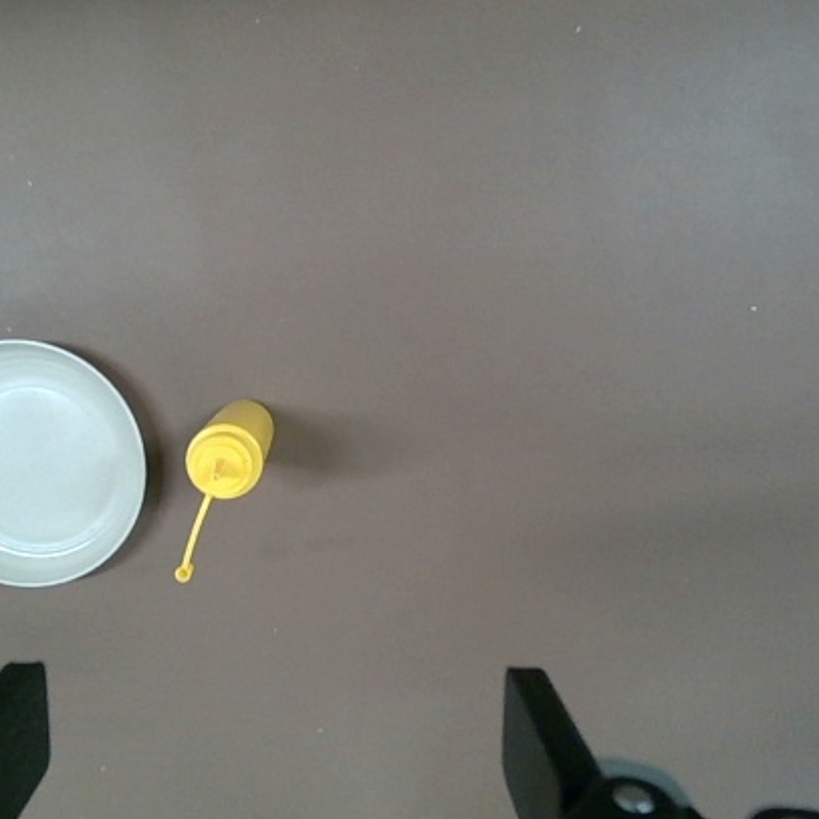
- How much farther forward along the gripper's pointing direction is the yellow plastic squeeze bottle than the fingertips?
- 0.312 meters
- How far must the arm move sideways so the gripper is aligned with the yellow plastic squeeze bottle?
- left 0.050 meters
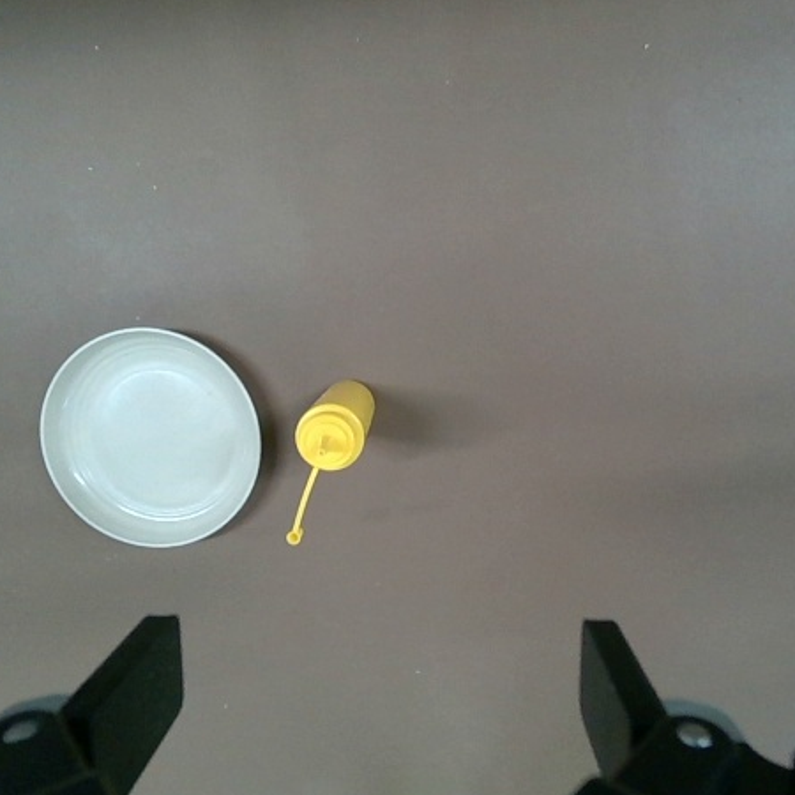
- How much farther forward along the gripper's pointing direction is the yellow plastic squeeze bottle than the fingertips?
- 0.305 meters
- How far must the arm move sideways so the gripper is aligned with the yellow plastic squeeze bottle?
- left 0.055 meters
